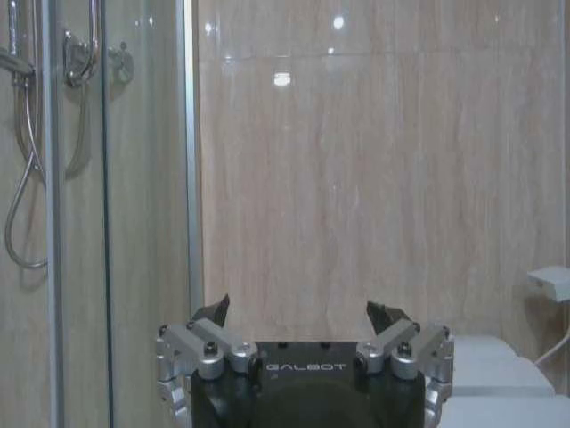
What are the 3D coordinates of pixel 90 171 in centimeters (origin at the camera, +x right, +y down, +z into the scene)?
(-31.2, -5.7, 46.5)

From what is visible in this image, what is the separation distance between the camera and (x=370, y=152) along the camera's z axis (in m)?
0.844

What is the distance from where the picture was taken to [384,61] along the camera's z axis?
32.98 inches

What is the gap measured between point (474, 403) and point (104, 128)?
2.438ft

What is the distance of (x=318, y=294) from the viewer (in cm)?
85.3

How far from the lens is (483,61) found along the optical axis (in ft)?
2.714

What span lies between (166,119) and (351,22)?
0.560 m

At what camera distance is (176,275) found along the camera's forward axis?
2.554 ft

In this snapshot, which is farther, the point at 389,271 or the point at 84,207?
the point at 389,271

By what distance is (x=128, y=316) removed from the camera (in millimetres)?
561

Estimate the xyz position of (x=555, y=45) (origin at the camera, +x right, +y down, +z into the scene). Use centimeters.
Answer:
(77.4, -37.3, 82.1)

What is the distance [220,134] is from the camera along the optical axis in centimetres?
86.8

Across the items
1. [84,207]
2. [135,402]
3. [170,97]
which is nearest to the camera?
[84,207]

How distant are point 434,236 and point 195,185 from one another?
0.704 m

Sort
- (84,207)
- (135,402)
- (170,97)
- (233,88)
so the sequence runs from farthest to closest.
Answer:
(233,88)
(170,97)
(135,402)
(84,207)

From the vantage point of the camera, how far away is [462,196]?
0.837 meters

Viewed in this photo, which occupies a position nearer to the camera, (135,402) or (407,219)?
(135,402)

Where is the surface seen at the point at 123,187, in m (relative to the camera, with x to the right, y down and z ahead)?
(-0.303, -0.044, 0.544)

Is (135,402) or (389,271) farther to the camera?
(389,271)

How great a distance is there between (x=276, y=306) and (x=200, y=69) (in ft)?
1.890

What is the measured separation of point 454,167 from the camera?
0.836 metres

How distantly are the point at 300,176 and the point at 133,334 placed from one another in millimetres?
518

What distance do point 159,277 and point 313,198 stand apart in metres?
0.440
